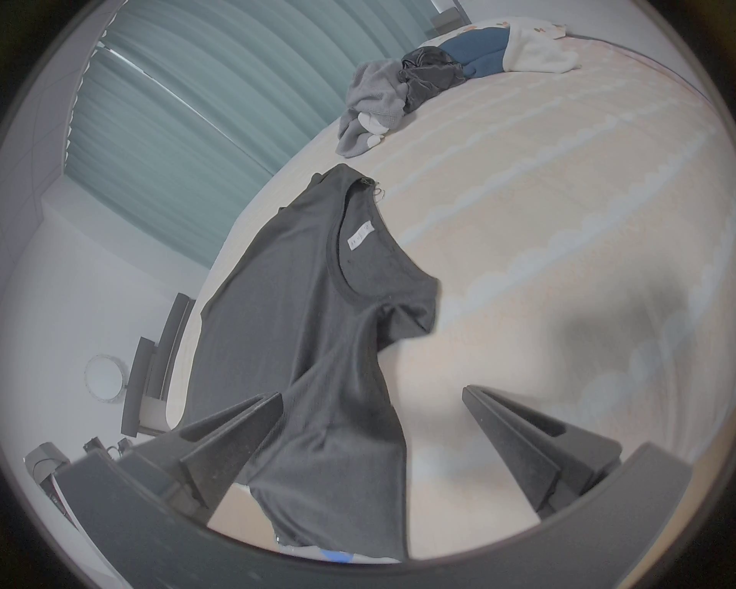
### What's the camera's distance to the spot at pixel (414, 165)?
Its depth is about 19.9 centimetres.

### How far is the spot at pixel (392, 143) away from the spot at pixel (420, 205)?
Close to 18.4 centimetres.

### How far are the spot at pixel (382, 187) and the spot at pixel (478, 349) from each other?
Just about 20.1 centimetres.

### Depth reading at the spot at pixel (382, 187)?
I'd say 21.5 centimetres.

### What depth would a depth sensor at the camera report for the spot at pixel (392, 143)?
The spot at pixel (392, 143) sits about 26.3 centimetres away.

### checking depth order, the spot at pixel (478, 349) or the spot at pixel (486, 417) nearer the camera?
It's the spot at pixel (486, 417).

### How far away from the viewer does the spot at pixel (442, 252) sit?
Its depth is about 13.2 centimetres.

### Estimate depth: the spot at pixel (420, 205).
16.6 centimetres, roughly.

